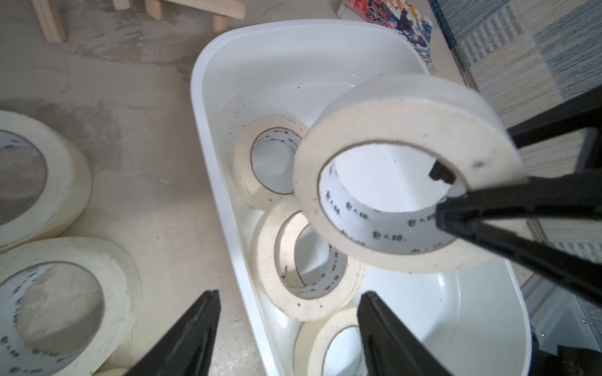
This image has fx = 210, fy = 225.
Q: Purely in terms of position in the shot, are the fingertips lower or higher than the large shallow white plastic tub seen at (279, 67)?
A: Lower.
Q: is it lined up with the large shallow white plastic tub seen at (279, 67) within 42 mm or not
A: No.
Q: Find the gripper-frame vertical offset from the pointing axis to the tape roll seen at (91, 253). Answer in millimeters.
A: 48 mm down.
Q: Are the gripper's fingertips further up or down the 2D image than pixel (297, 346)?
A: Up.
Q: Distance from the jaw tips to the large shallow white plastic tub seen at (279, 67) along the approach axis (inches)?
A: 9.4 in.
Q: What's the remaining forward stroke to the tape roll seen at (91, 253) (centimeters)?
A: 7.6 cm.
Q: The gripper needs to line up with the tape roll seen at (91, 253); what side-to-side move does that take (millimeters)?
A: 177 mm to the left.
